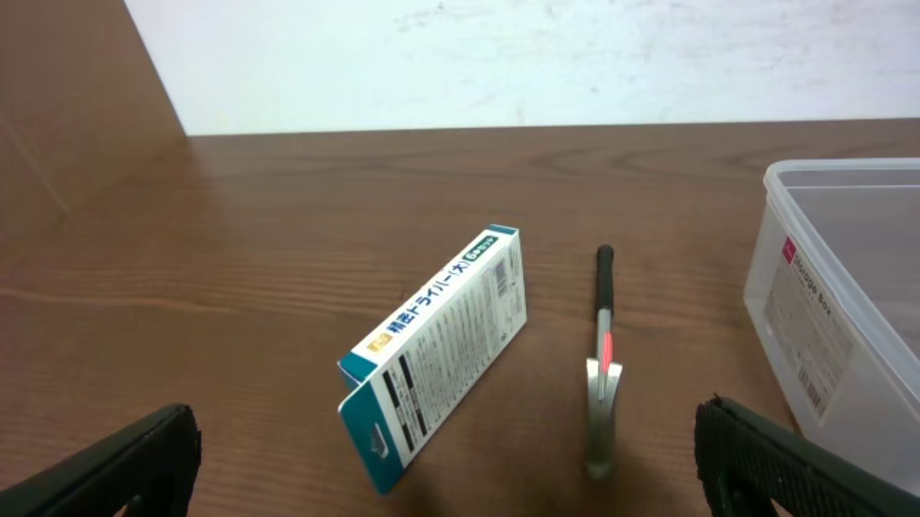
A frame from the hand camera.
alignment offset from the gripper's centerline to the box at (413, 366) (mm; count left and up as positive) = [+24, -77]
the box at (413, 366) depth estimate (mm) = 230
